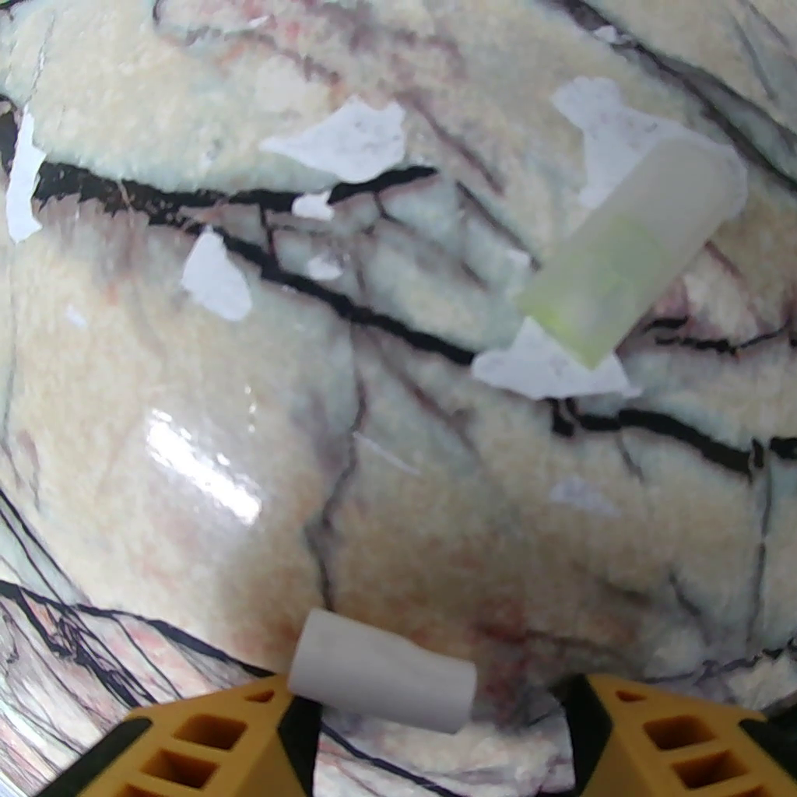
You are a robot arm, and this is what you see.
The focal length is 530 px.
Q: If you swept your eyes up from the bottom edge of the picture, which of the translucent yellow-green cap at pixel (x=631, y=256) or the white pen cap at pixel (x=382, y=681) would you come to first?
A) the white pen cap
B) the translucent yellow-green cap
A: A) the white pen cap
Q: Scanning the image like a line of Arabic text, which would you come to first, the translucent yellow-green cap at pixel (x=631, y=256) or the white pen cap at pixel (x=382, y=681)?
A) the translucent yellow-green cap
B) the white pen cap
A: A) the translucent yellow-green cap
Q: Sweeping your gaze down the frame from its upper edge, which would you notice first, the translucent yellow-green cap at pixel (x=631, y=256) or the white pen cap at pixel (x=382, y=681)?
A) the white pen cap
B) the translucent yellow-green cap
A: B) the translucent yellow-green cap
